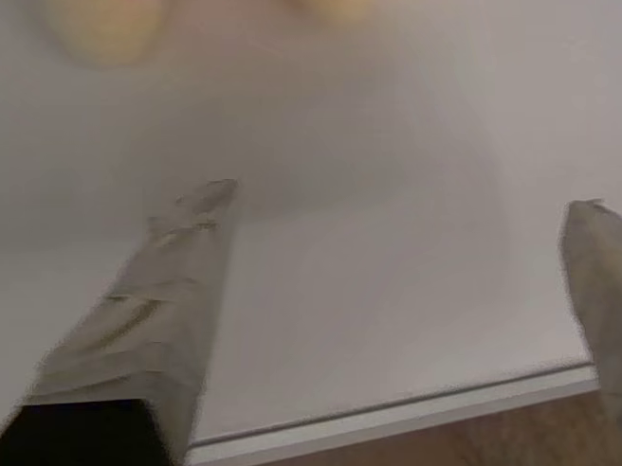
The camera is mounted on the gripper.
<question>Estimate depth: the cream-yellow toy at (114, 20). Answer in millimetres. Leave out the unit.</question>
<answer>185</answer>
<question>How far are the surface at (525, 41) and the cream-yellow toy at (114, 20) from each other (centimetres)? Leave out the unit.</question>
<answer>13.8</answer>
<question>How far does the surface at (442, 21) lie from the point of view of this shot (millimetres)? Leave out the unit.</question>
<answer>210</answer>
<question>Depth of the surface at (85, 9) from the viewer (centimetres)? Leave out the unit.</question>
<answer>18.4</answer>
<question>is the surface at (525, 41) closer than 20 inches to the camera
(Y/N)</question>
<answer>Y</answer>
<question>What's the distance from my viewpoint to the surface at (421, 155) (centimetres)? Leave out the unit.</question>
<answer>20.1</answer>
